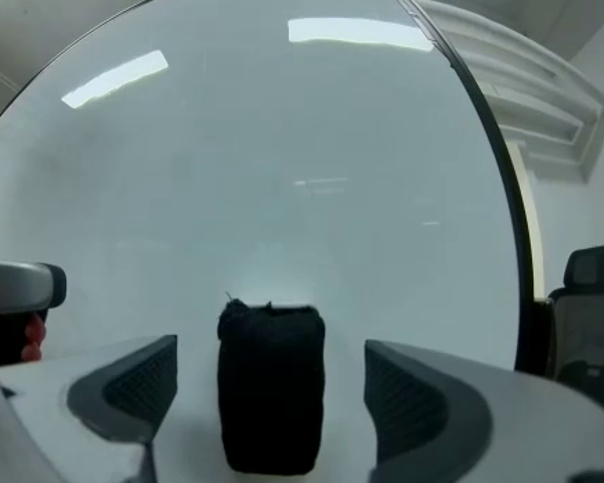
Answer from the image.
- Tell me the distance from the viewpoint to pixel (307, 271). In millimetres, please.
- 142 millimetres
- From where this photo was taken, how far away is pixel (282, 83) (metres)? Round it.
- 0.16 metres
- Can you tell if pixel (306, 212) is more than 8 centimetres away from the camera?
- yes
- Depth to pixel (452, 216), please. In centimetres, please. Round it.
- 15 centimetres
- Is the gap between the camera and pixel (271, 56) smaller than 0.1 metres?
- no
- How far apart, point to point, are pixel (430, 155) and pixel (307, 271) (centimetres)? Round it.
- 14 centimetres
